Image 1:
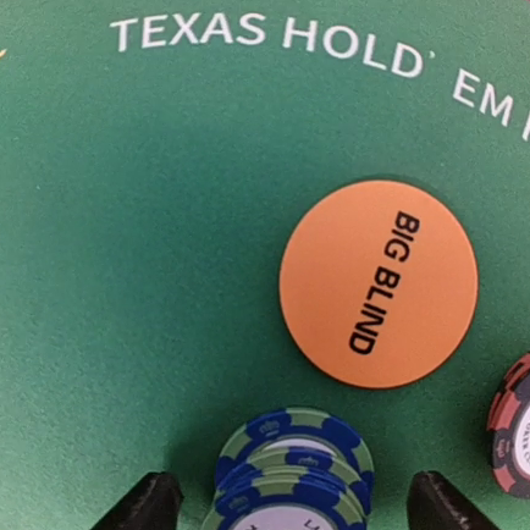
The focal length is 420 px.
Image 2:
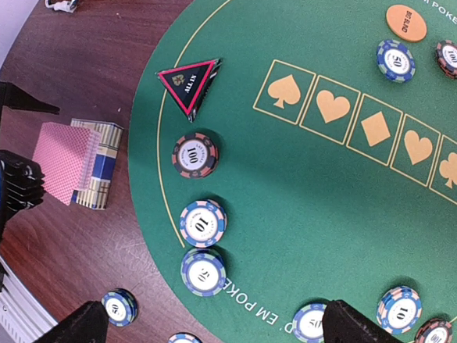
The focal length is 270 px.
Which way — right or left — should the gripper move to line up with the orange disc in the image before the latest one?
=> right
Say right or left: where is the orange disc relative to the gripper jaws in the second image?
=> right
